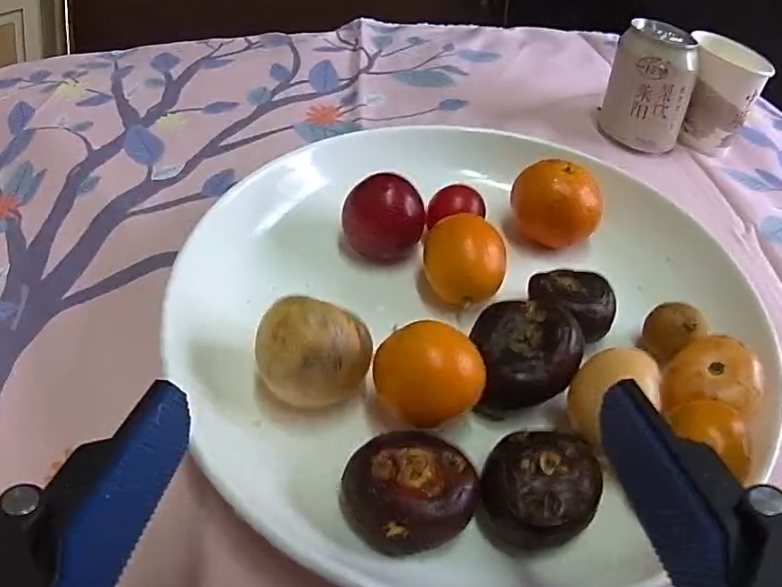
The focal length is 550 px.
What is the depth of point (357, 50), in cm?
45.9
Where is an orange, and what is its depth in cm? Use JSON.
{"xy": [428, 370], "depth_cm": 16.8}
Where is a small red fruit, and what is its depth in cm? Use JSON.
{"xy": [383, 218], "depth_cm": 24.3}
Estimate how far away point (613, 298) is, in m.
0.220
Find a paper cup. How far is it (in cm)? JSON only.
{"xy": [736, 72], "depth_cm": 33.2}
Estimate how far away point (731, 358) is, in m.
0.178
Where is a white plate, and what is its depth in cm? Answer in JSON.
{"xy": [265, 242], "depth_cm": 24.6}
